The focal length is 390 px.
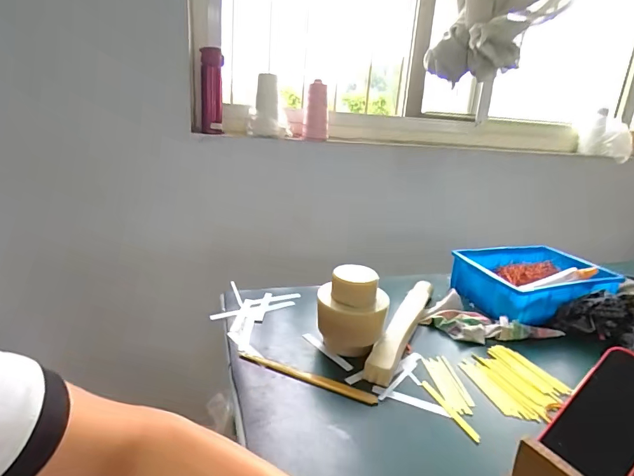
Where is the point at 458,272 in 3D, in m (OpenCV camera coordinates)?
(0.304, 0.074, 0.847)

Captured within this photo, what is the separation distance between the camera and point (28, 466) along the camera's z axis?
235 millimetres

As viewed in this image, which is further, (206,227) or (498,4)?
(206,227)

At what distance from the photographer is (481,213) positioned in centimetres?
168.6

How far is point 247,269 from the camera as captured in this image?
201.3cm

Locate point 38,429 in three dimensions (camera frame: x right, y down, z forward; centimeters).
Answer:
(-17.0, 11.7, 24.1)

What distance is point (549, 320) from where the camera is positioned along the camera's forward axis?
0.754 metres

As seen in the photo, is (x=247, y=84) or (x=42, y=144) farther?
(x=42, y=144)

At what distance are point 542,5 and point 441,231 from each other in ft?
3.040

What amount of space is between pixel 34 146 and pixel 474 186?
189.2 centimetres

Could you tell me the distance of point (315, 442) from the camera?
1.524 feet

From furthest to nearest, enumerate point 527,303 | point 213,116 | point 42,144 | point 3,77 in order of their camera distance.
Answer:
point 42,144 > point 3,77 > point 213,116 > point 527,303

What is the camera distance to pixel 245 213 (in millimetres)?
1871

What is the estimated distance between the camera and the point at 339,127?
1.222 metres

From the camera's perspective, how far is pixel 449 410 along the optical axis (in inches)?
20.47

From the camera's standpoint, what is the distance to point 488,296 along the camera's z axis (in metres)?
0.778

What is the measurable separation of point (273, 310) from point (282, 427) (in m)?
0.268

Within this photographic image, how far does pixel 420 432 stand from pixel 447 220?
136.5 centimetres

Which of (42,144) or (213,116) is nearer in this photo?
(213,116)

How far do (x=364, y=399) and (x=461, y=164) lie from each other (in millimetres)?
1156

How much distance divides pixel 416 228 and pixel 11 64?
66.82 inches

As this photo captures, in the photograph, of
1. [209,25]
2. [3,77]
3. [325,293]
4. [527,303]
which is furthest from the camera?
[3,77]

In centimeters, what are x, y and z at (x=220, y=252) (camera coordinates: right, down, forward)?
(-48.7, 7.2, 199.0)
